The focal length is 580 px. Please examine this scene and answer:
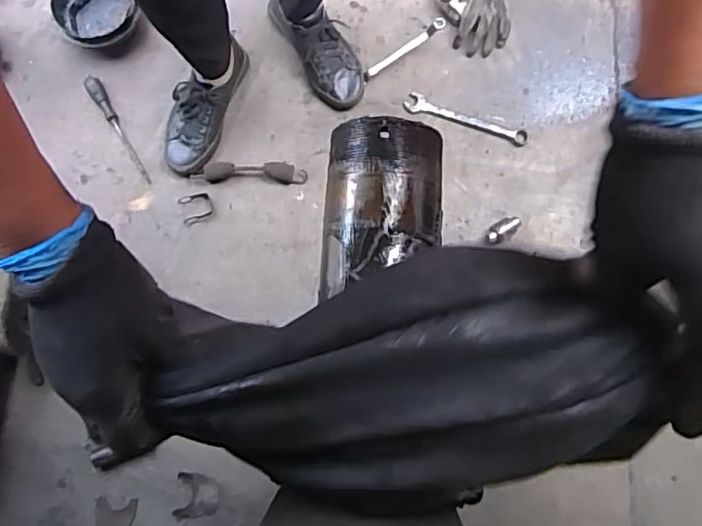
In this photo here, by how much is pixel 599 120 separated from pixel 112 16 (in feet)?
3.00

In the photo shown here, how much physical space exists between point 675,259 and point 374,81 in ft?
2.66

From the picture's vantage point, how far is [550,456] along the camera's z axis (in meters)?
0.33

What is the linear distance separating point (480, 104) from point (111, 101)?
68.6 cm

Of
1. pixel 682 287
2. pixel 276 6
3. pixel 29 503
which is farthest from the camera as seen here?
pixel 276 6

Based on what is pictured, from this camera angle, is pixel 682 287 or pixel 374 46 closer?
pixel 682 287

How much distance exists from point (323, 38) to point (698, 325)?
2.696ft

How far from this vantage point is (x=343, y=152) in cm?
42.2

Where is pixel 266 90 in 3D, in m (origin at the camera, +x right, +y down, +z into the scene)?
(-0.159, -0.324, 1.037)

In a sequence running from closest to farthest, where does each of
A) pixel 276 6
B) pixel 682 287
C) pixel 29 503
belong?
1. pixel 682 287
2. pixel 29 503
3. pixel 276 6

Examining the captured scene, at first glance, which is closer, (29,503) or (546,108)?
(29,503)

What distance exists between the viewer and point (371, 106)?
1033 millimetres

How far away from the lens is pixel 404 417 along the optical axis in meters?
0.32

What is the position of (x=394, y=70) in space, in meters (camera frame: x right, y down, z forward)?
(0.078, -0.358, 1.044)

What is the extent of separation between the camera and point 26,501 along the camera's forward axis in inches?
35.62

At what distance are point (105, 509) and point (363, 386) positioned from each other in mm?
779

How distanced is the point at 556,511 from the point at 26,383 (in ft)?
2.86

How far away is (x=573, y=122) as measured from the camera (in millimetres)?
1048

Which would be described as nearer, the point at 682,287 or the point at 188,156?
the point at 682,287

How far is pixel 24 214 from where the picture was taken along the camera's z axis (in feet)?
0.90

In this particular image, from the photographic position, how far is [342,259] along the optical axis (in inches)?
16.17

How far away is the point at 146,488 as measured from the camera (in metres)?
0.92

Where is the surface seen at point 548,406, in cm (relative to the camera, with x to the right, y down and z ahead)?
(10.1, 7.3, 32.0)
